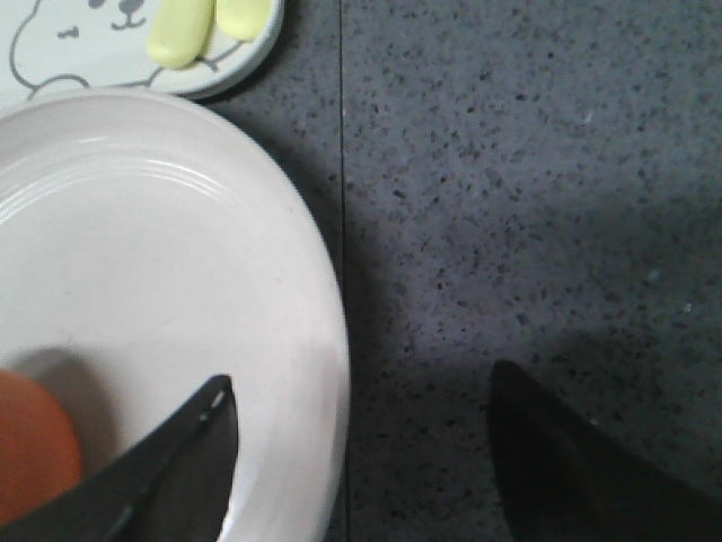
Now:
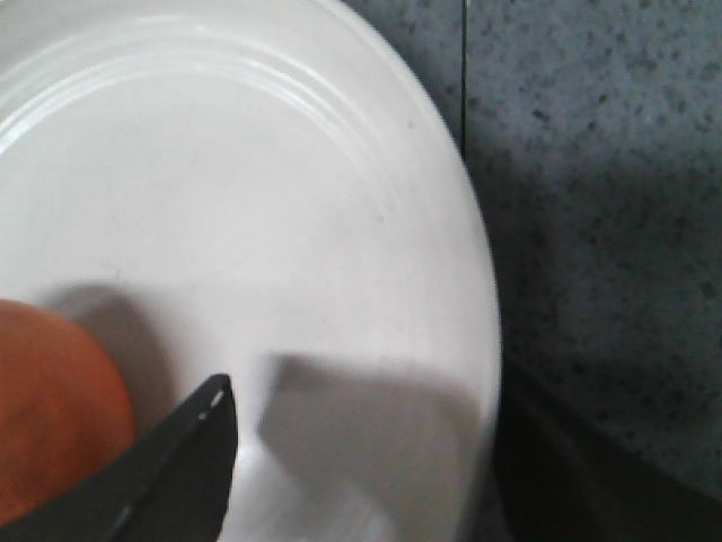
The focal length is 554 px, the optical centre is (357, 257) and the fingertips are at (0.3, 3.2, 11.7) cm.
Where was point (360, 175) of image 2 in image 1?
[261, 247]
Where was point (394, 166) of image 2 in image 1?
[284, 239]
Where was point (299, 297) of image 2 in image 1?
[216, 346]
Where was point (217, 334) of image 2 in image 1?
[150, 382]
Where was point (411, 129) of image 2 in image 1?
[291, 212]
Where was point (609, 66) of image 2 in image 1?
[447, 156]
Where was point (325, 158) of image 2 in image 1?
[235, 235]
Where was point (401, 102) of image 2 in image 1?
[281, 195]
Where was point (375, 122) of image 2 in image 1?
[268, 208]
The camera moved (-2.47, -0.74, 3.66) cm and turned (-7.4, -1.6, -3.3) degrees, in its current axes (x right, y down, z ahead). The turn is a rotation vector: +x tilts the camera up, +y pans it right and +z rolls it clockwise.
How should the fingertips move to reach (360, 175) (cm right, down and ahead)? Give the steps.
Same point in image 1: (261, 247)
Lens distortion: small
With the camera's turn undone = (261, 247) rotated by (7.4, 1.6, 3.3) degrees = (279, 170)
Parallax in x = 279 - 360 = -81 px
Pixels from centre = 279 - 357 = -78 px
Depth = (focal length × move right - pixels from centre × move ahead) / parallax = (554 × (-2.47) - (-78) × 3.66) / (-81) = (-1368.38 - (-285.48)) / (-81) = -1082.9 / (-81) = 13.4 cm
Right of the camera = (x - centre x) × depth / focal length = (360 - 357) × 13.4 / 554 = 0.1 cm
Down from the camera = (y - centre y) × depth / focal length = (175 - 257) × 13.4 / 554 = -2.0 cm
Offset = (right, down, depth) - fingertips = (0.1, -2.0, 13.4) - (0.3, 3.2, 11.7) = (-0.2, -5.2, 1.7) cm
Between the fingers? no
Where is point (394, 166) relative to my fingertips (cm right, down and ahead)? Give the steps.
Same point in image 1: (284, 239)
Lens distortion: small
With the camera's turn undone = (284, 239) rotated by (7.4, 1.6, 3.3) degrees = (302, 163)
Parallax in x = 302 - 394 = -92 px
Pixels from centre = 302 - 357 = -55 px
Depth = (focal length × move right - pixels from centre × move ahead) / parallax = (554 × (-2.47) - (-55) × 3.66) / (-92) = (-1368.38 - (-201.3)) / (-92) = -1167.08 / (-92) = 12.7 cm
Right of the camera = (x - centre x) × depth / focal length = (394 - 357) × 12.7 / 554 = 0.8 cm
Down from the camera = (y - centre y) × depth / focal length = (166 - 257) × 12.7 / 554 = -2.1 cm
Offset = (right, down, depth) - fingertips = (0.8, -2.1, 12.7) - (0.3, 3.2, 11.7) = (0.5, -5.3, 1.0) cm
Between the fingers? no
